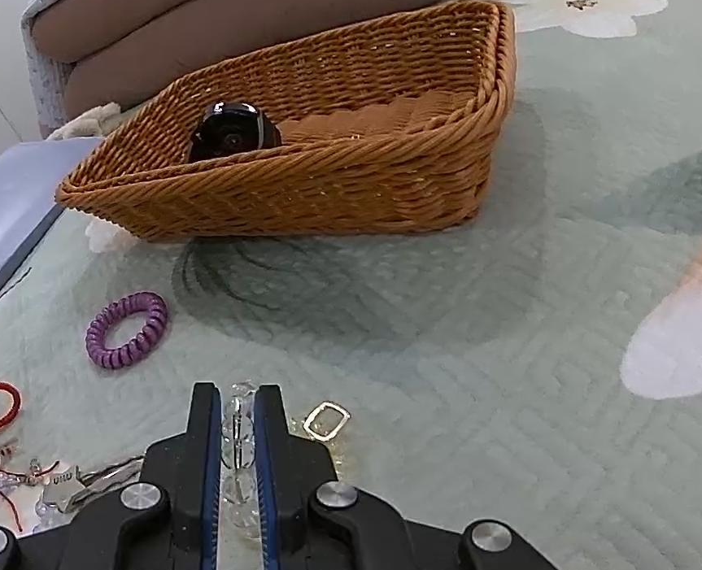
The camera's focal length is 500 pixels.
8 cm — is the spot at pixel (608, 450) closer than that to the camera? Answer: no
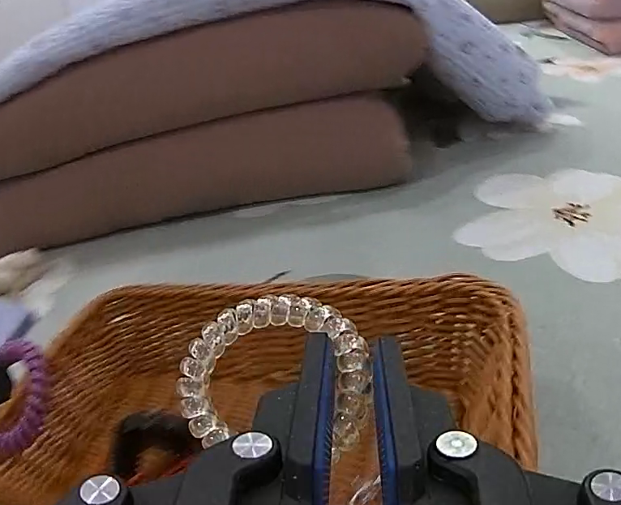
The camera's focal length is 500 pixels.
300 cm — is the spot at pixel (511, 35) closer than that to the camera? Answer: yes
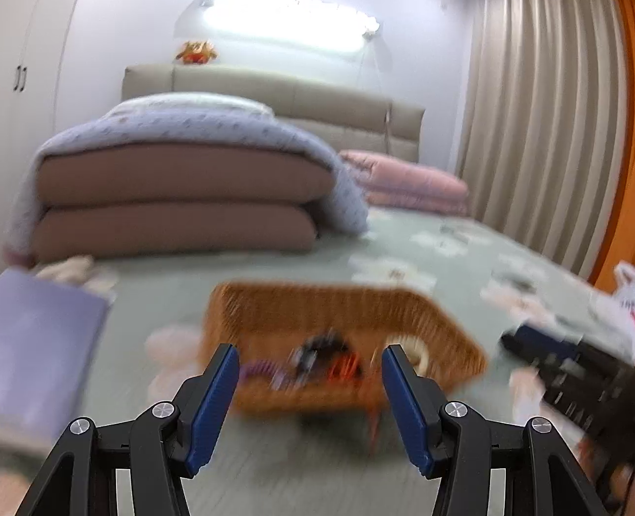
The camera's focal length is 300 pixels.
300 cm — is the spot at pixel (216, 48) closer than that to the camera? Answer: yes
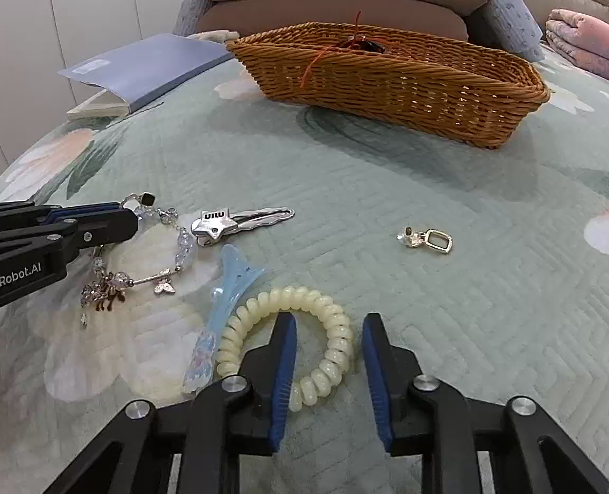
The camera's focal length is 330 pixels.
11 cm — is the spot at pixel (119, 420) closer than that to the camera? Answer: yes
